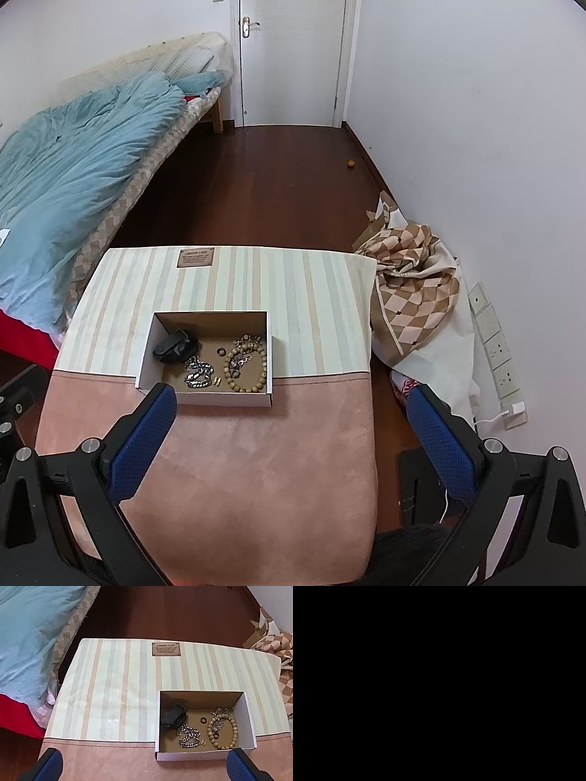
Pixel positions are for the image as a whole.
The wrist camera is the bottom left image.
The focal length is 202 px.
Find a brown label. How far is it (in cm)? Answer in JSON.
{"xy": [165, 649], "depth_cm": 52.9}
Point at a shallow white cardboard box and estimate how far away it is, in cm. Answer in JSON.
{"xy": [246, 716], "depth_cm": 35.2}
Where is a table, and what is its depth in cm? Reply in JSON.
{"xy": [109, 678], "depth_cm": 48.6}
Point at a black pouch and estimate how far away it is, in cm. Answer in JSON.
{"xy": [174, 714], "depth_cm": 37.0}
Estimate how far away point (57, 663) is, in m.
0.574
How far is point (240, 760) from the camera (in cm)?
9.2
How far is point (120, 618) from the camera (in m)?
1.319
